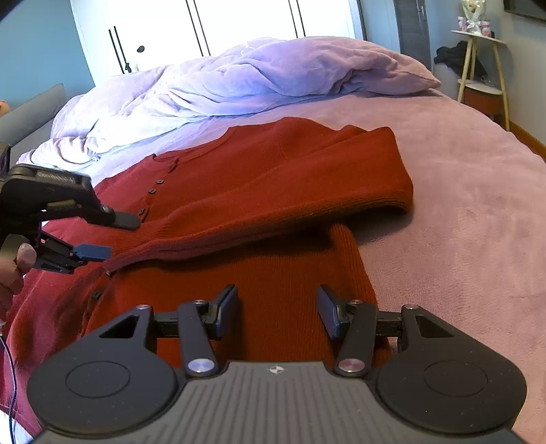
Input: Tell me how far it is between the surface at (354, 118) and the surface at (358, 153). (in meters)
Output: 0.190
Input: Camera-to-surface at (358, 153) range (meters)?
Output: 0.226
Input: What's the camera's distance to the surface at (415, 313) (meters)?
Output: 0.080
